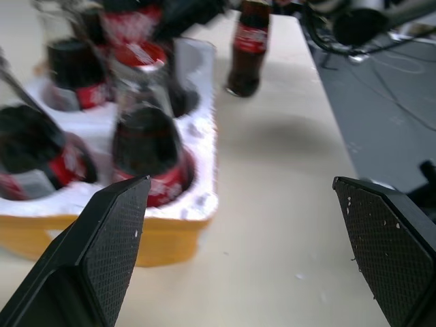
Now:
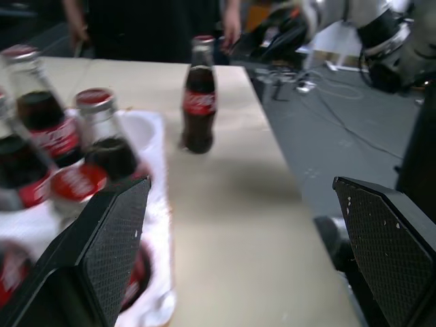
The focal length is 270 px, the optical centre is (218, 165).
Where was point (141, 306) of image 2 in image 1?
[183, 201]
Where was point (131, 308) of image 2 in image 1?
[173, 202]
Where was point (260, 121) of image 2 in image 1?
[310, 72]
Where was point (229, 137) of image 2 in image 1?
[276, 85]
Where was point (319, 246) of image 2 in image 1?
hidden
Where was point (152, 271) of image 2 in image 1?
[196, 175]
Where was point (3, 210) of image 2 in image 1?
[63, 110]
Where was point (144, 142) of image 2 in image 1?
[193, 66]
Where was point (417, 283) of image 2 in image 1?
on the gripper
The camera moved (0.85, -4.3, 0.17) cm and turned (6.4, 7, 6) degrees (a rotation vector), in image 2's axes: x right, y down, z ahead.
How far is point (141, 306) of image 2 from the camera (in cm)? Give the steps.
Same point in image 1: (183, 201)
Lens distortion: small
Without the rotation = (183, 201) rotated by (-6.4, -7, -6) degrees = (153, 239)
Shift in y = 239 - 306 = -67 px
Pixels from centre = 239 - 165 = 74 px
Depth = (focal length · move down - pixels from centre · move ahead) / shift = (270 · (-4.3) - 74 · 0.17) / (-67) = (-1161 - 12.58) / (-67) = -1173.58 / (-67) = 17.5 cm
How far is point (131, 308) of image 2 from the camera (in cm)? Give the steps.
Same point in image 1: (173, 202)
Lens distortion: small
Without the rotation = (173, 202) rotated by (-6.4, -7, -6) degrees = (143, 241)
Shift in y = 241 - 308 = -67 px
Pixels from centre = 241 - 165 = 76 px
Depth = (focal length · move down - pixels from centre · move ahead) / shift = (270 · (-4.3) - 76 · 0.17) / (-67) = (-1161 - 12.92) / (-67) = -1173.92 / (-67) = 17.5 cm
